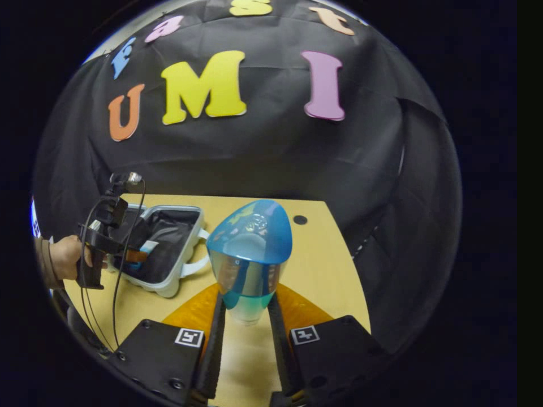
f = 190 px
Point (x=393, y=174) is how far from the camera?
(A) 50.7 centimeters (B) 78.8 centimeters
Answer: B
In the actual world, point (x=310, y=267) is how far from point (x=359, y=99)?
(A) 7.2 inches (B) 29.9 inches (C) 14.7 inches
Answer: B
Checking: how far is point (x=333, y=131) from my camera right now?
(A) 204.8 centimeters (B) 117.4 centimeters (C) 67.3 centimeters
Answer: C
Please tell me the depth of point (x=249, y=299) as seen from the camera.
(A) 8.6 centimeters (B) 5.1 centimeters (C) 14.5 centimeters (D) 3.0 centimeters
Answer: A
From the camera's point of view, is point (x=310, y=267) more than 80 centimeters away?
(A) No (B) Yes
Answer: A
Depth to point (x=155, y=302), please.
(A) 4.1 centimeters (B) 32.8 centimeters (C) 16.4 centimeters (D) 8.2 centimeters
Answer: B
